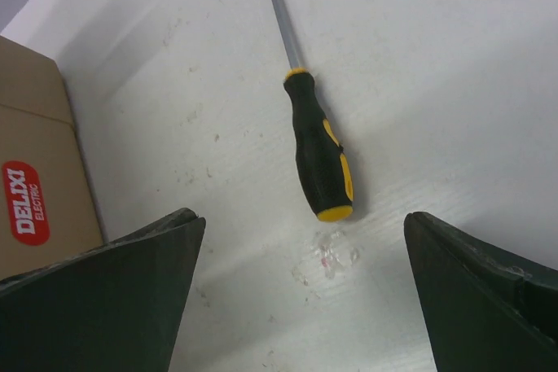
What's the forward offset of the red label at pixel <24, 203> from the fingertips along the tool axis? about 70 millimetres
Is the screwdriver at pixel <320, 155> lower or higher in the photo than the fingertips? higher
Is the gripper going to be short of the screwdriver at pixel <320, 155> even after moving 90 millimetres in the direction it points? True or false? false
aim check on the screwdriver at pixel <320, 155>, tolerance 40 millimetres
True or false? true
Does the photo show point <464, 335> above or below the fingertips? below
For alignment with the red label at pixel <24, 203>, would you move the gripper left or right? left
